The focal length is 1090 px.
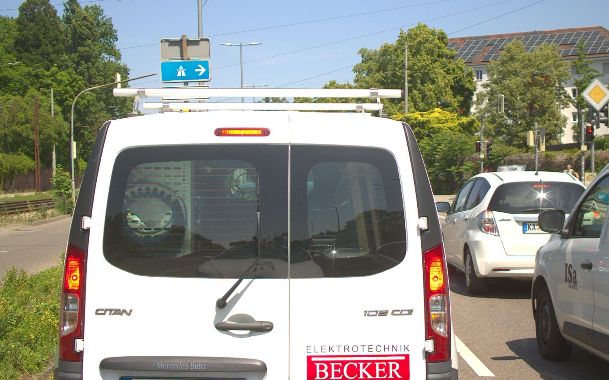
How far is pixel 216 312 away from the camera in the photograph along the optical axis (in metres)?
4.42

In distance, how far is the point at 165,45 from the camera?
86.6 feet

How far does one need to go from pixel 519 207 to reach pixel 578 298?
252 inches

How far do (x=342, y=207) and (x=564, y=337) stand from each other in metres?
4.01

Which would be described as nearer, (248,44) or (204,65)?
(204,65)

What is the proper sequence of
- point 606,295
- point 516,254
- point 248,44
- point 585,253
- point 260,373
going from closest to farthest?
point 260,373, point 606,295, point 585,253, point 516,254, point 248,44

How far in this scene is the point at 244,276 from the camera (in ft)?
14.4

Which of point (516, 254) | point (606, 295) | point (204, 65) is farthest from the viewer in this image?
point (204, 65)

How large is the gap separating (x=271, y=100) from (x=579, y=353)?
4.77 m

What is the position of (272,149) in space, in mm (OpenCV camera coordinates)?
(-121, -147, 4442)

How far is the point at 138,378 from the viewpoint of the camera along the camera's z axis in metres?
4.43

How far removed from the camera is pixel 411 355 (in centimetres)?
442

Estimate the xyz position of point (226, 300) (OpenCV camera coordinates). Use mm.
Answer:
(-305, 460, 4377)

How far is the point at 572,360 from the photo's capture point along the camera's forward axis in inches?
337

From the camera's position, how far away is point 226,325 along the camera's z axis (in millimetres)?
4415

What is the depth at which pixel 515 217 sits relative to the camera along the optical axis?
1281 cm

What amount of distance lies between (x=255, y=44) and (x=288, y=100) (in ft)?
185

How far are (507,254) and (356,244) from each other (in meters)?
8.06

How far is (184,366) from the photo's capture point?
442 centimetres

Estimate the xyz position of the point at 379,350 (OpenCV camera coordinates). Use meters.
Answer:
(0.31, 0.66, 4.39)

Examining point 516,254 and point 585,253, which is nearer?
point 585,253

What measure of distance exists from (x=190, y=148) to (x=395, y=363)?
1214 mm

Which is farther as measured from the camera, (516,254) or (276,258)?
(516,254)
